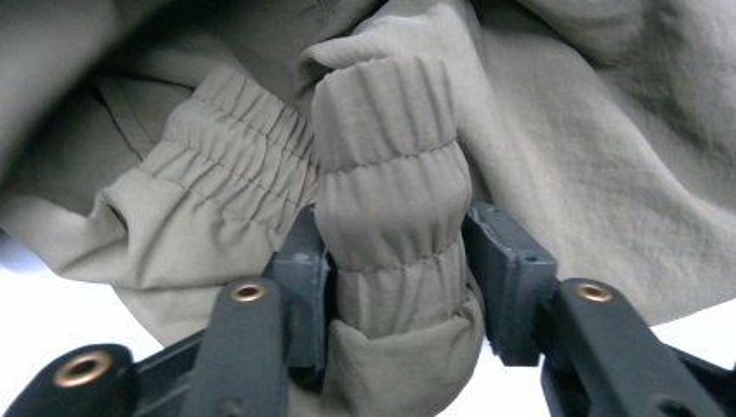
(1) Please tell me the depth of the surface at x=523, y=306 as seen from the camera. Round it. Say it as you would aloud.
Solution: eight centimetres
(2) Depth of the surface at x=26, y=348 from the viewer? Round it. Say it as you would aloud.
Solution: twelve centimetres
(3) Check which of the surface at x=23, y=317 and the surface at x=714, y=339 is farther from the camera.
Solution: the surface at x=714, y=339
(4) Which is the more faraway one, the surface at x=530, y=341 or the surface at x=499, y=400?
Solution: the surface at x=499, y=400
